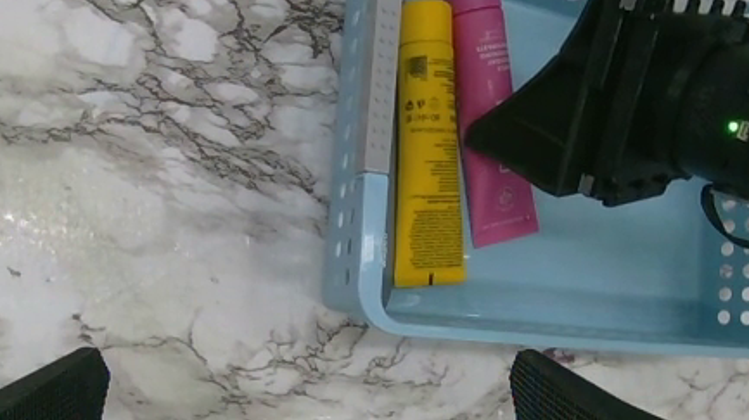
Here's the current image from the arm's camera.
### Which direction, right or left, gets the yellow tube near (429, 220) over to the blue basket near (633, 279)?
right

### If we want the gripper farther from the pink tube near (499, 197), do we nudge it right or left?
left

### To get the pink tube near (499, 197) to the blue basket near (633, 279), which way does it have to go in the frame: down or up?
down

